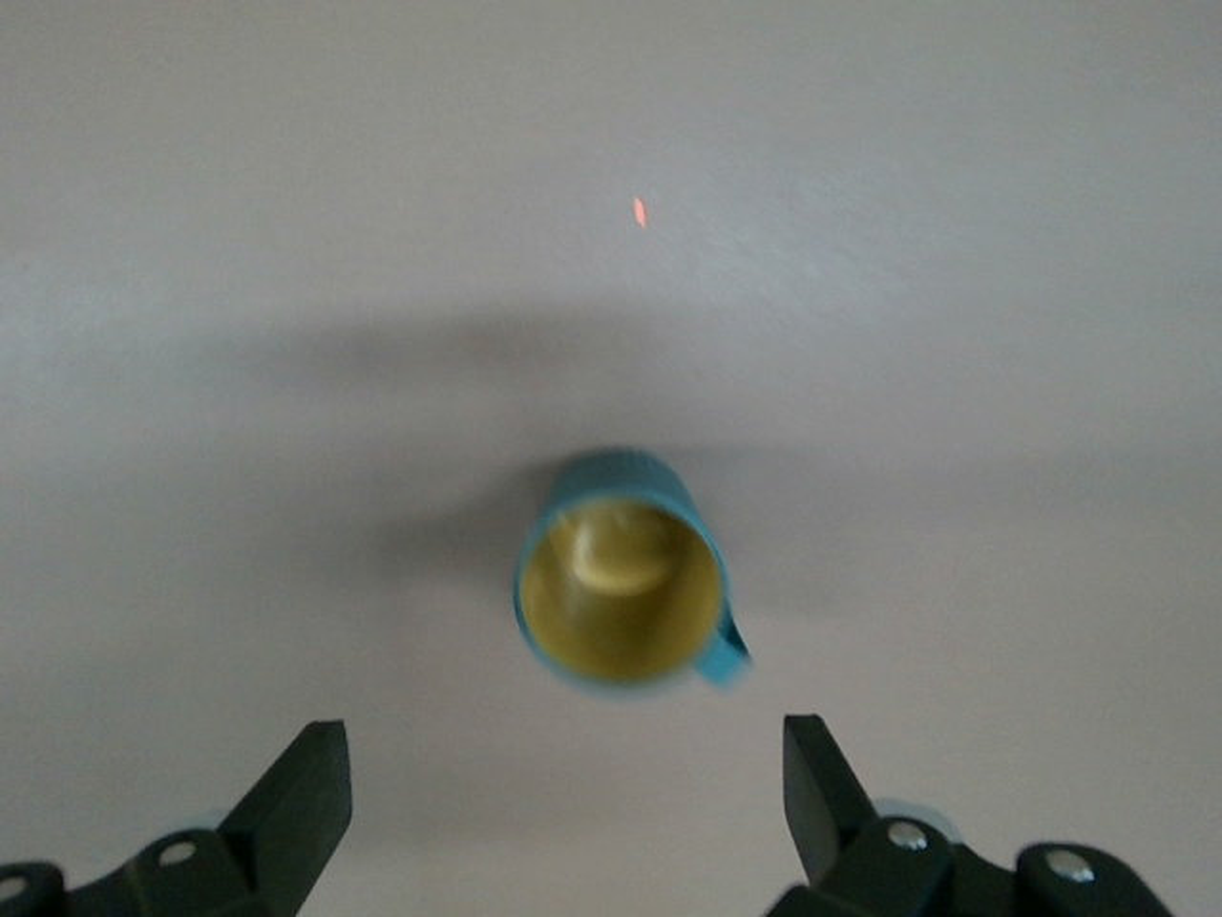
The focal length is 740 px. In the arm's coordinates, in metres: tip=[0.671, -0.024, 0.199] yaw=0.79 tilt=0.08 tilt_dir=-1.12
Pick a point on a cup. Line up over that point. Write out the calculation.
Cup: at (621, 583)
Where the gripper would land: (601, 501)
Error right in the picture ≈ 0.010 m
Error up in the picture ≈ -0.044 m
Picture right, in the arm's axes = (cos(yaw), sin(yaw)) = (cos(0.79), sin(0.79)) = (0.704, 0.710)
Picture up, in the arm's axes = (-sin(yaw), cos(yaw)) = (-0.710, 0.704)
Move = error right × picture right + error up × picture up = 0.010 × (0.704, 0.710) + (-0.044) × (-0.710, 0.704) = (0.038, -0.024) m
New position = tip + move = (0.671, -0.024) + (0.038, -0.024) = (0.709, -0.048) m
Length of the move = √(0.038² + (-0.024)²) = 0.045 m
Already lined up (within 0.02 m)? 0.045 ≥ 0.02, so no
